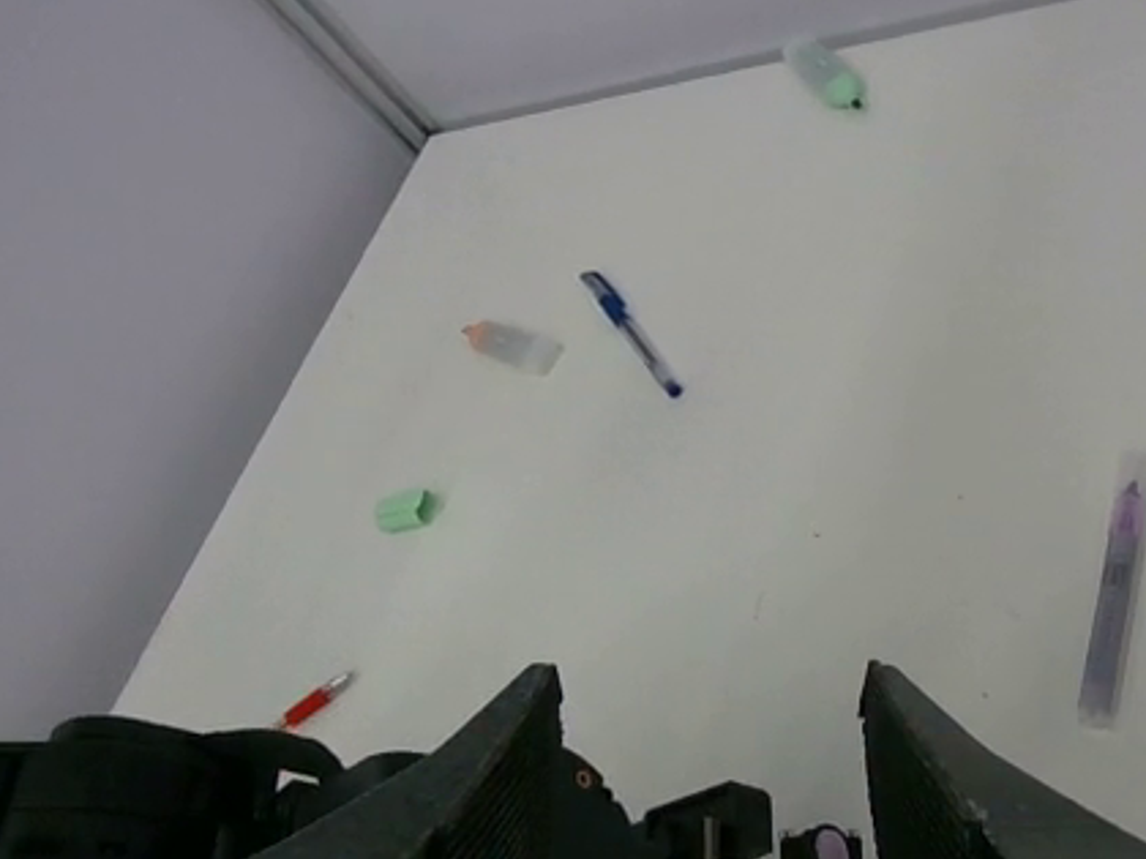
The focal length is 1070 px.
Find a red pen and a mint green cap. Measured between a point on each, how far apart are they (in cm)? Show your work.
Red pen: pixel (312, 702), depth: about 65.4 cm
Mint green cap: pixel (405, 511), depth: about 68.3 cm
Gap in the image plane: about 12.8 cm
Depth gap = 68.3 - 65.4 = 2.9 cm
Total distance = sqrt(gap in the image plane^2 + depth gap^2) = sqrt(12.8^2 + 2.9^2) = 13.1 cm
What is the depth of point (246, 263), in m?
0.891
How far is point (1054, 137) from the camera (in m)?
0.566
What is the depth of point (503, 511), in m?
0.654
